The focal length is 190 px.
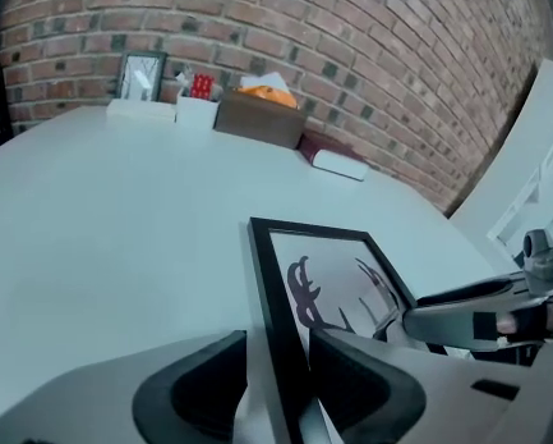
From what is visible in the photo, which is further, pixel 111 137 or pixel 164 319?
pixel 111 137

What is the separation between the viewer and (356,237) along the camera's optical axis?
7.61 inches

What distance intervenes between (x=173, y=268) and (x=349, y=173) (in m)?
0.419

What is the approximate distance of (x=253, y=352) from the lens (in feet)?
0.353

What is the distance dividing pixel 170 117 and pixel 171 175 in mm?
250

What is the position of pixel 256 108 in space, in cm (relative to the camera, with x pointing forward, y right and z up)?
(38.0, -4.4, 24.3)

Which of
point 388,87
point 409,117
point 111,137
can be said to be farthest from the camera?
point 409,117

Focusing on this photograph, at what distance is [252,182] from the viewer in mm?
265

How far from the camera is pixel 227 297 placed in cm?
12.7

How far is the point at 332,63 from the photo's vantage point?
1.447ft

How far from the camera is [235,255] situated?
15.9cm

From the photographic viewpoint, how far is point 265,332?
12.0 centimetres

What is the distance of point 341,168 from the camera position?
421 mm

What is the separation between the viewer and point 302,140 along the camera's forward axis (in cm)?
45.9

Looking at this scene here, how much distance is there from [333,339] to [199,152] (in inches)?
12.00

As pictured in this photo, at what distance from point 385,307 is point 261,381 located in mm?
117

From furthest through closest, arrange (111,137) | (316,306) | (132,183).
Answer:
1. (111,137)
2. (132,183)
3. (316,306)

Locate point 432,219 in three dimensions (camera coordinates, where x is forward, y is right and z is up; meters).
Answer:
(0.480, 0.462, 0.012)

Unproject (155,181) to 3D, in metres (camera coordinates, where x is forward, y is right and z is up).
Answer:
(0.200, -0.139, 0.048)

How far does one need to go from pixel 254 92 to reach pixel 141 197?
34.0cm

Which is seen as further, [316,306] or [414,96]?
[414,96]

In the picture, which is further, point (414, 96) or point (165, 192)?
point (414, 96)

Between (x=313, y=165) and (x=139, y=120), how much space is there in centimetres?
38.3
